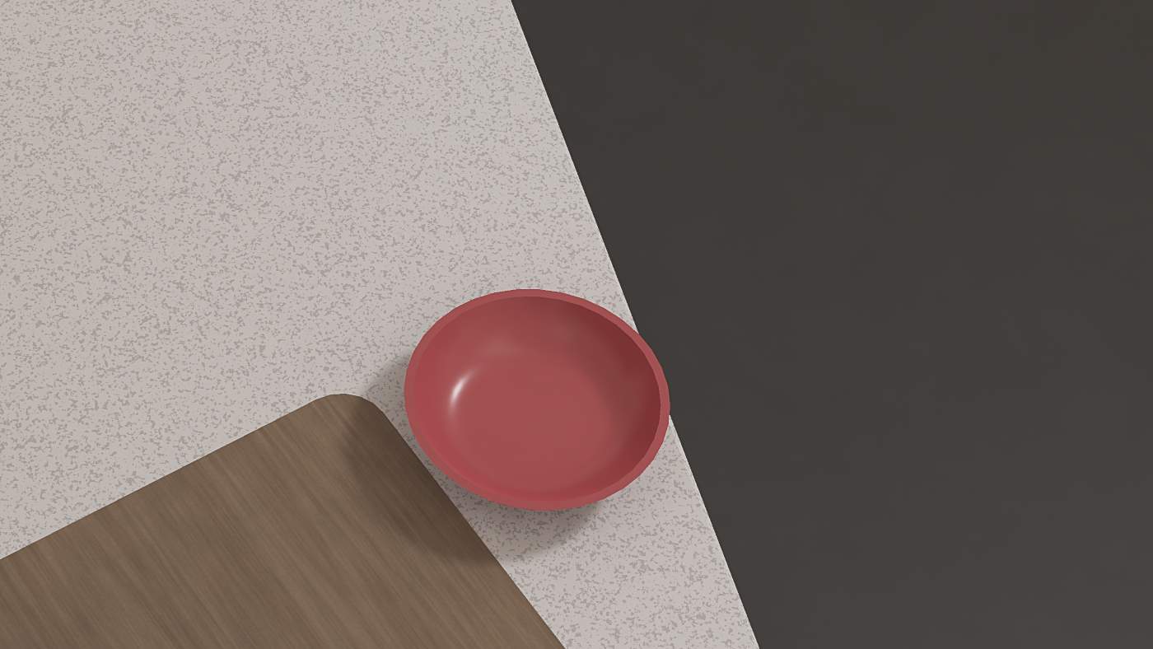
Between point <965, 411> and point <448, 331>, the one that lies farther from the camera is point <965, 411>.
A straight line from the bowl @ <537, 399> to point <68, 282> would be 0.16 m long.
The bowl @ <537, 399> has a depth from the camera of 0.96 m.
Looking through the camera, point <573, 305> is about 0.96 m away.
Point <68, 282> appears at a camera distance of 0.97 m.
